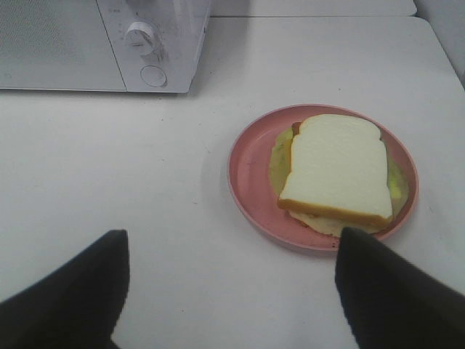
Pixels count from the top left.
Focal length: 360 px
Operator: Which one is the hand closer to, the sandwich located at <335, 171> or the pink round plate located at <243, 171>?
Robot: the sandwich
